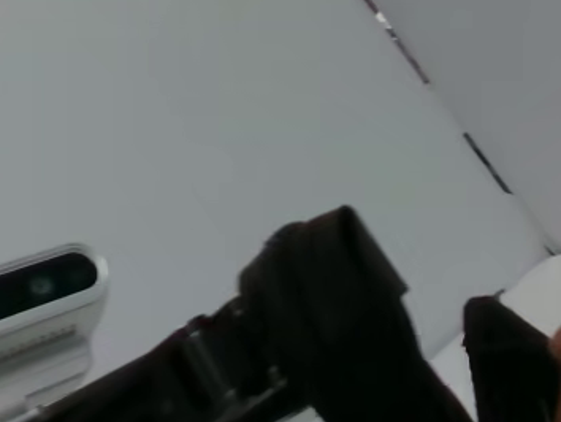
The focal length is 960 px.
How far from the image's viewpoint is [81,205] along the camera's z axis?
2.363 feet

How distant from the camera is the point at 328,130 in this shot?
76.9cm

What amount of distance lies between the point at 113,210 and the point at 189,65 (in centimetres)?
12.6

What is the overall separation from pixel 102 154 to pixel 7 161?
2.77 inches

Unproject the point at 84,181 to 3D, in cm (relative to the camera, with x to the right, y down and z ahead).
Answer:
(-14.8, -2.2, 72.0)

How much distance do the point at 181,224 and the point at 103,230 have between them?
60 mm

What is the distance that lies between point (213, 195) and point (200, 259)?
0.050 metres

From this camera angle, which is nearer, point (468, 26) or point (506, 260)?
point (468, 26)

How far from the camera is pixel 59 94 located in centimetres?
71.2

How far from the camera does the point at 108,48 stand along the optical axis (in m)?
0.719

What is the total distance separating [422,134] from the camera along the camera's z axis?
789 mm

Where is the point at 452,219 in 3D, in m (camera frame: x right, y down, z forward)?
(0.141, 0.007, 0.799)

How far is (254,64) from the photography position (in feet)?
2.460

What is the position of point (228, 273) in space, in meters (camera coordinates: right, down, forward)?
(-0.040, 0.049, 0.752)

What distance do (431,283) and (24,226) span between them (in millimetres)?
330

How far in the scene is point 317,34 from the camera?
76.2cm

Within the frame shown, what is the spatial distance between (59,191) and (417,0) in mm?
303

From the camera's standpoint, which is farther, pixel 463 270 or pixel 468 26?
pixel 463 270

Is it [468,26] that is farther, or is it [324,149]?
[324,149]

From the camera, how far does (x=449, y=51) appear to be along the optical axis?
72.5 cm

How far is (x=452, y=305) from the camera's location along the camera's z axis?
802 millimetres
